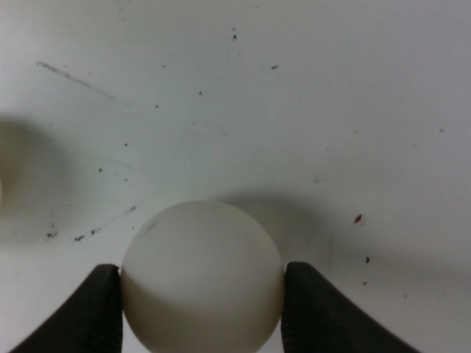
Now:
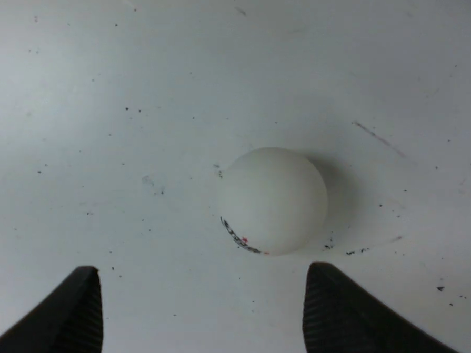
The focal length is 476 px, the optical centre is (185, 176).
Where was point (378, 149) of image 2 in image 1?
[79, 95]
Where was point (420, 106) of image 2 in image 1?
[115, 24]
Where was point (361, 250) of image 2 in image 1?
[92, 232]
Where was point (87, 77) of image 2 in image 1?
out of view
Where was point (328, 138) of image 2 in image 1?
[14, 92]
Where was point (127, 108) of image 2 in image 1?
out of view
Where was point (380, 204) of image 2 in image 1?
[99, 169]
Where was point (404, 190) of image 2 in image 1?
[124, 143]
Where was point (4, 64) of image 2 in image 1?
out of view
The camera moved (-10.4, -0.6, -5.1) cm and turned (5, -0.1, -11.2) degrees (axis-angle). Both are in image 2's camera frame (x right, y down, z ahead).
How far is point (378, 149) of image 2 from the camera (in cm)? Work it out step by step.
Same point in image 1: (79, 95)
Lens distortion: small
Without the rotation = (79, 95) rotated by (-5, 0.1, 11.2) degrees = (95, 118)
Shift in x = 95 − 378 = -283 px
Pixels from centre = 95 − 185 = -90 px
Depth = (focal length × move right − pixels from centre × move ahead) / shift = (476 × (-10.4) − (-90) × (-5.1)) / (-283) = (-4950.4 − 459) / (-283) = -5409.4 / (-283) = 19.1 cm
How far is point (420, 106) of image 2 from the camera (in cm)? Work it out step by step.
Same point in image 1: (115, 24)
Lens distortion: small
Without the rotation = (115, 24) rotated by (-5, 0.1, 11.2) degrees = (144, 58)
Shift in x = 144 − 420 = -276 px
Pixels from centre = 144 − 185 = -41 px
Depth = (focal length × move right − pixels from centre × move ahead) / shift = (476 × (-10.4) − (-41) × (-5.1)) / (-276) = (-4950.4 − 209.1) / (-276) = -5159.5 / (-276) = 18.7 cm
